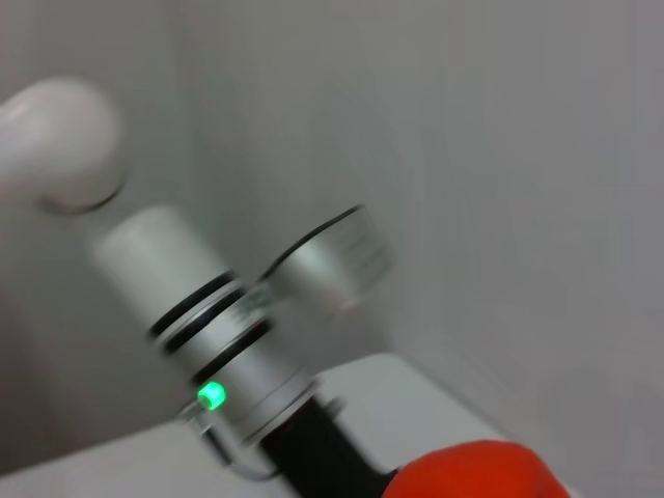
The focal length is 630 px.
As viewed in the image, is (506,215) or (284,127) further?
(284,127)

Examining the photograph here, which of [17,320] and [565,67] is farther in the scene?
[17,320]

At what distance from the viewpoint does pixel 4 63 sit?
3.629ft

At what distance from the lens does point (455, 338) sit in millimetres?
808

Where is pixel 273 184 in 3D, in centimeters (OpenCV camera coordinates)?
(-11.8, -11.9, 112.4)

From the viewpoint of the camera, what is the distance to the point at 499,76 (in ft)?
2.03

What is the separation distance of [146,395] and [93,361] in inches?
5.27

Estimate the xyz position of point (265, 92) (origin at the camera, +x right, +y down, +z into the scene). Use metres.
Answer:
(-0.123, -0.263, 1.049)

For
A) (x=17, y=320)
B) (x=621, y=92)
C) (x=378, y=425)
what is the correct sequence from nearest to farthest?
(x=621, y=92) < (x=378, y=425) < (x=17, y=320)

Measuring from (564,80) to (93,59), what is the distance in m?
0.90

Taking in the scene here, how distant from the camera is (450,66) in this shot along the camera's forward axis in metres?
0.67

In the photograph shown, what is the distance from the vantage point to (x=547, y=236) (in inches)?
24.47

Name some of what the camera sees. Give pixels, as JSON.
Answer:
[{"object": "orange", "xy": [477, 472]}]

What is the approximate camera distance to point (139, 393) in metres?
1.27

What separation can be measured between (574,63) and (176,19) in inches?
32.70

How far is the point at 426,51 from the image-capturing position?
0.69m

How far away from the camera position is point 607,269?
0.57 meters

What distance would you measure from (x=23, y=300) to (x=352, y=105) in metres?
0.70
